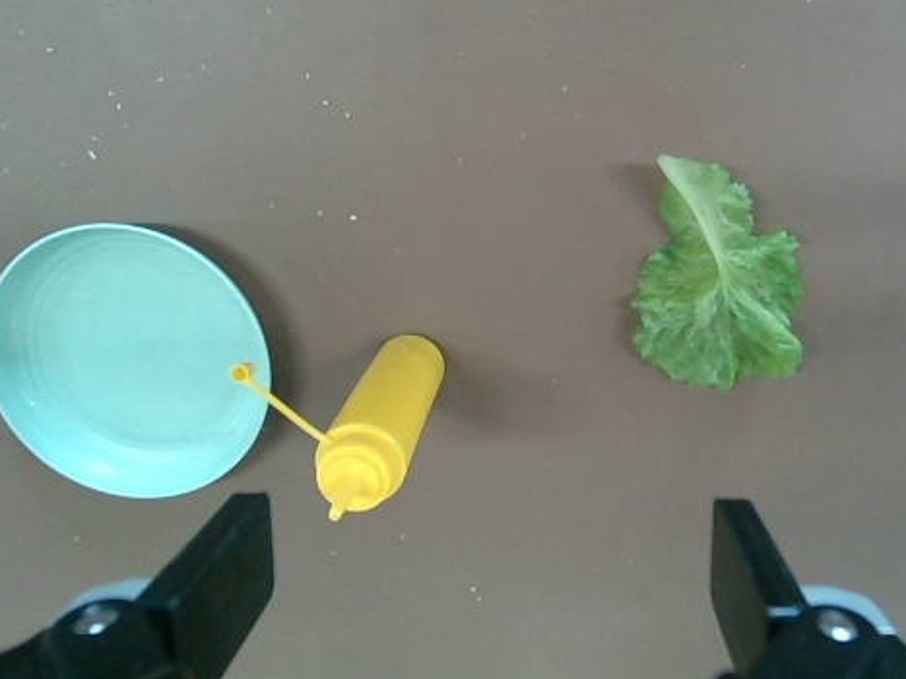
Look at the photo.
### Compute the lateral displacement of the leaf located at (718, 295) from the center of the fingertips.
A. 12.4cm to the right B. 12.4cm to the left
A

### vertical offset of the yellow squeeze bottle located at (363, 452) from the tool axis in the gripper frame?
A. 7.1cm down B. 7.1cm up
A

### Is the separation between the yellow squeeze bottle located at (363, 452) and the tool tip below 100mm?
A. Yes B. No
B

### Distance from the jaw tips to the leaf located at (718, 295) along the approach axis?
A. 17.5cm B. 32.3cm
B

